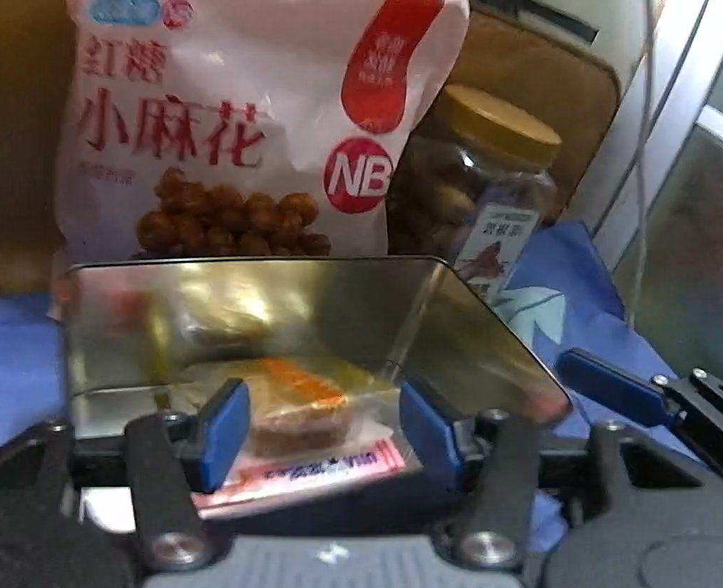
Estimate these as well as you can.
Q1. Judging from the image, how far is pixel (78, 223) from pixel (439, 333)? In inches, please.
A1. Looks like 8.5 in.

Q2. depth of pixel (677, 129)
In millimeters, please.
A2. Close to 478 mm.

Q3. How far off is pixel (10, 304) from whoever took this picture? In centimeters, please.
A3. About 27.2 cm from the camera.

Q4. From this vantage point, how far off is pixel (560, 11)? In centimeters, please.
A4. About 39.0 cm from the camera.

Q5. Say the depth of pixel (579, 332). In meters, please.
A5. Pixel (579, 332) sits about 0.429 m away.

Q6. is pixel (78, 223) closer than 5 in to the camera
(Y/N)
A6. N.

